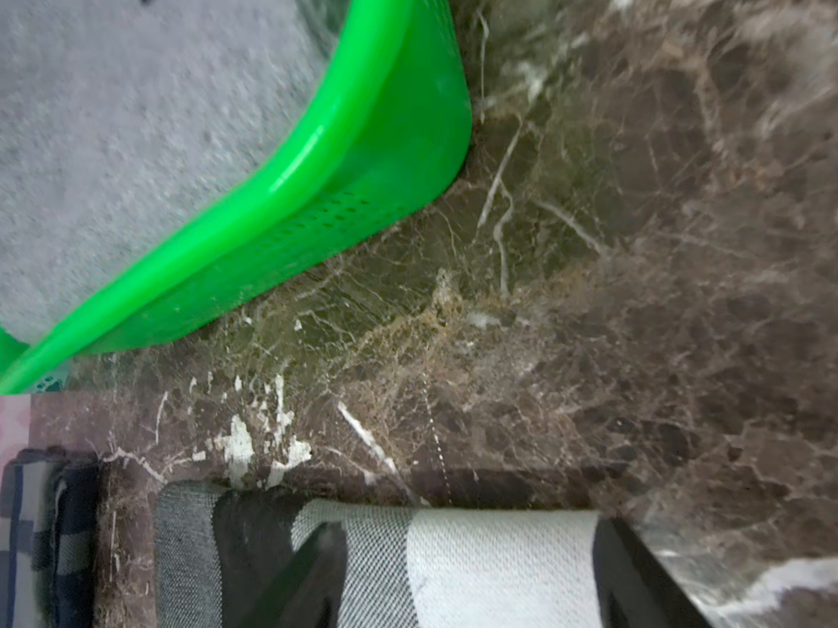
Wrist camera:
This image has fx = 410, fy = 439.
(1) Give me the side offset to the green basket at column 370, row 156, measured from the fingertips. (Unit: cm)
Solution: 3.2cm to the left
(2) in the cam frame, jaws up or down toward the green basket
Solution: up
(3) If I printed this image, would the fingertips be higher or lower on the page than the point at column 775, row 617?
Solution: higher
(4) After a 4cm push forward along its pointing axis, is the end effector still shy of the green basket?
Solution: yes
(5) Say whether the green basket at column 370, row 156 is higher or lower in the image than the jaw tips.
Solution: higher
